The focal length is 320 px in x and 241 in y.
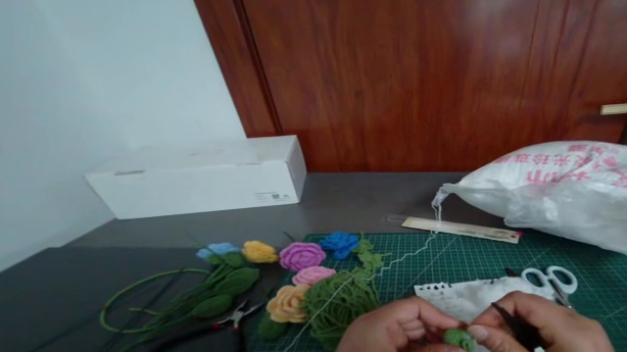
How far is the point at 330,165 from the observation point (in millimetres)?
916

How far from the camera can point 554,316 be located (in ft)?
0.52

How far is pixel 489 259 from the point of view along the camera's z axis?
413 millimetres

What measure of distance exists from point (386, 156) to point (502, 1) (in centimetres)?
48.5

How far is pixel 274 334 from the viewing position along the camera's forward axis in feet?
1.18

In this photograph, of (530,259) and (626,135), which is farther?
(626,135)

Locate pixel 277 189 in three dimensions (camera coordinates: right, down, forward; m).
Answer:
(-0.070, 0.037, 0.712)

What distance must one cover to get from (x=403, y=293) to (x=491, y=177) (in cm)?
24.8

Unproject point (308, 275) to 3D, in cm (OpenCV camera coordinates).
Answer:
(-0.8, 17.0, 42.4)

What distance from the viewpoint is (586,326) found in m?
0.15

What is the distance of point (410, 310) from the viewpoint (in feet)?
0.72

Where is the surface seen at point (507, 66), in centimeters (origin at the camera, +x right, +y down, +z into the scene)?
(40.4, -31.6, 64.8)

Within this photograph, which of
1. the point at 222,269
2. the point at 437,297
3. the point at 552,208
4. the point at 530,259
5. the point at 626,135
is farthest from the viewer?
the point at 626,135

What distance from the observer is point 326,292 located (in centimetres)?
33.7

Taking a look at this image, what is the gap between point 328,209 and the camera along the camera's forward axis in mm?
678

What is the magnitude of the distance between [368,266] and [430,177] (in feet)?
1.46

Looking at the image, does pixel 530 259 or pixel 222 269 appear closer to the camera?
pixel 530 259

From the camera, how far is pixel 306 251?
454 millimetres

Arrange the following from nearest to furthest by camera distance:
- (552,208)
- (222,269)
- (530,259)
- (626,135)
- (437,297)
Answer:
(552,208) < (437,297) < (530,259) < (222,269) < (626,135)

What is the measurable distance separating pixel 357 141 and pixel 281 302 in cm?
59.0

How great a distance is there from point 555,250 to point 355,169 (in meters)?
0.58

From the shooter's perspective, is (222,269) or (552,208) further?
(222,269)

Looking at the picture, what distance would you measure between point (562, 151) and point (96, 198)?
2.801ft
